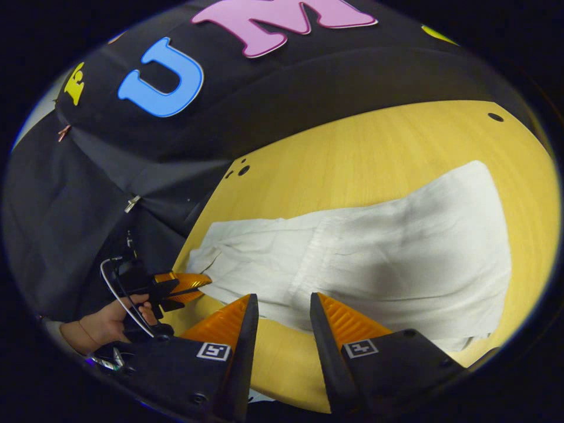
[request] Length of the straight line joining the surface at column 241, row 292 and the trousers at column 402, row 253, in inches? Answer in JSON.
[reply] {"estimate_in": 10.9}
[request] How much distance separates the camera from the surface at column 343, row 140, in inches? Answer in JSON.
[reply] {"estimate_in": 19.2}
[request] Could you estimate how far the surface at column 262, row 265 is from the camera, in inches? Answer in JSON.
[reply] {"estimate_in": 13.4}
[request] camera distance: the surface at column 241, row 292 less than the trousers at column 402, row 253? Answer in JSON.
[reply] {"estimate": false}
